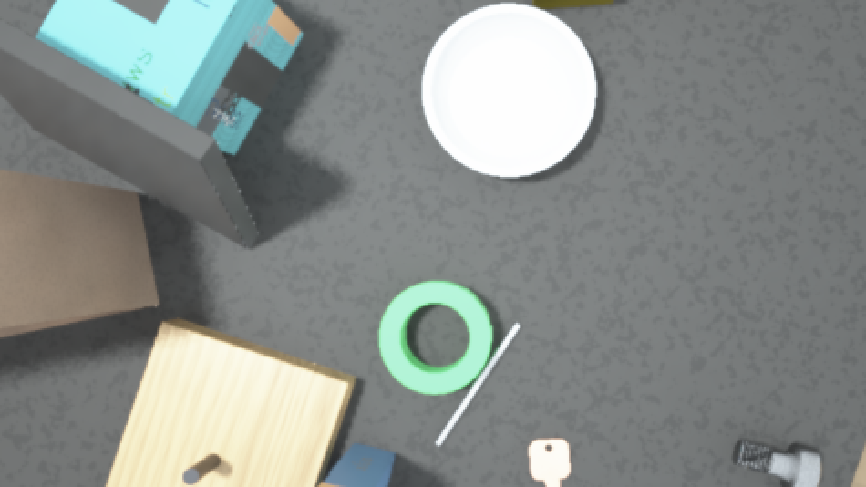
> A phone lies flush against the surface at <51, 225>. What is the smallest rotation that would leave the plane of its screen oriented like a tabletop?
90 deg
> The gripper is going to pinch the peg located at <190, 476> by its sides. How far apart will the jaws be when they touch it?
0.7 centimeters
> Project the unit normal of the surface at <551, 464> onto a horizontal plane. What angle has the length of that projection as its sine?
0 deg
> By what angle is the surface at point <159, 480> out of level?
0 deg
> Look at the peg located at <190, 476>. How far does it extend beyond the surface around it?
2.6 centimeters
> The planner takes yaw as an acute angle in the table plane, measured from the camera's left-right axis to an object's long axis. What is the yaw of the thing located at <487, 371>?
56 deg
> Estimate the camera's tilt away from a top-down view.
6 deg
